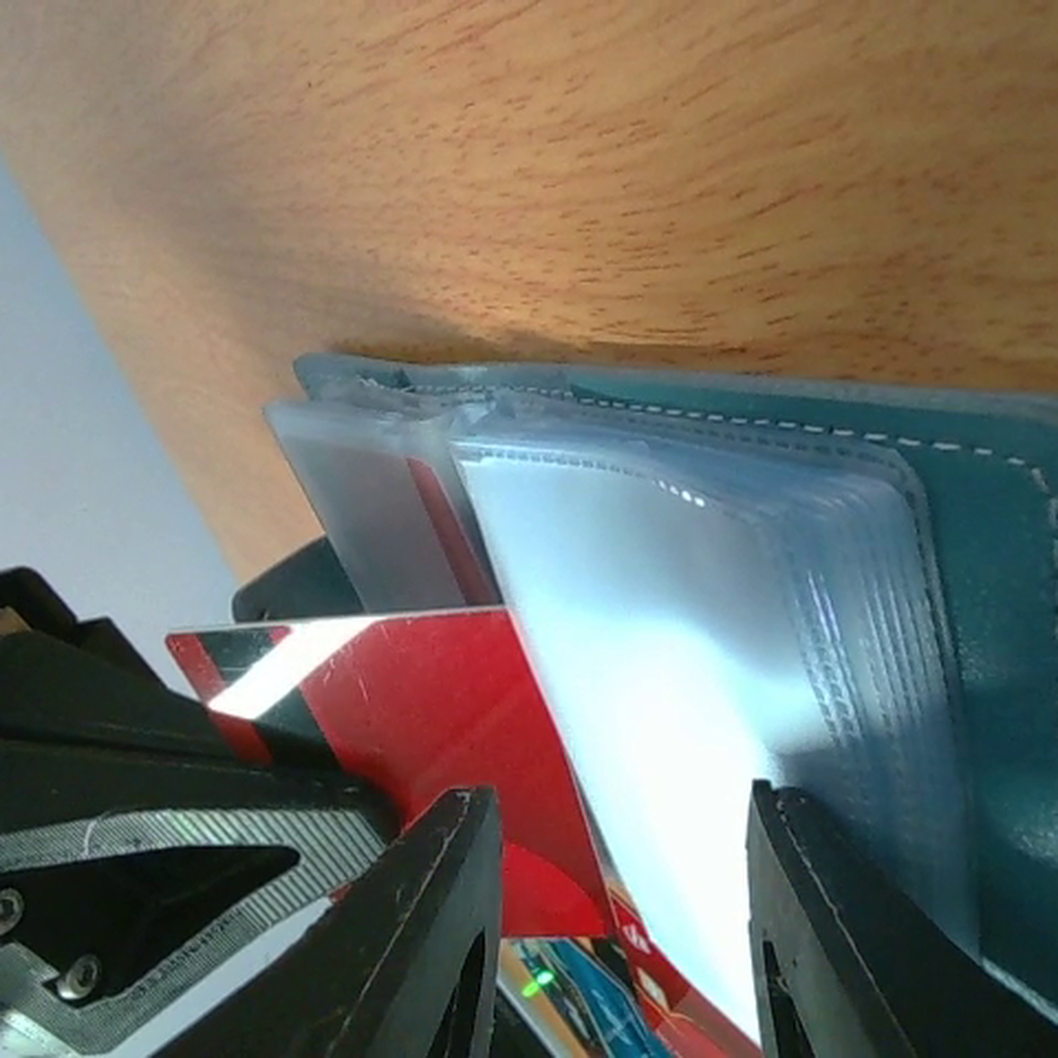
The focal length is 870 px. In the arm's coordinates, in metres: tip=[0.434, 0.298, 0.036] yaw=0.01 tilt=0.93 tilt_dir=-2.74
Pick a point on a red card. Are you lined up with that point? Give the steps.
Red card: at (441, 717)
Spot straight below the gripper: (706, 768)
Error right in the image ≈ -0.041 m
Error up in the image ≈ -0.023 m (measured parallel to the ground, though from here the point appears above the landing spot)
Image right, in the arm's axes = (cos(yaw), sin(yaw)) = (cos(0.01), sin(0.01)) = (1.000, 0.010)
Image up, in the arm's axes = (-sin(yaw), cos(yaw)) = (-0.010, 1.000)
Move = error right × image right + error up × image up = -0.041 × (1.000, 0.010) + (-0.023) × (-0.010, 1.000) = (-0.041, -0.023) m
Goal = tip + move = (0.434, 0.298) + (-0.041, -0.023) = (0.393, 0.275) m
Length of the move = √((-0.041)² + (-0.023)²) = 0.047 m
Lined up (within 0.02 m)? 0.047 ≥ 0.02, so no
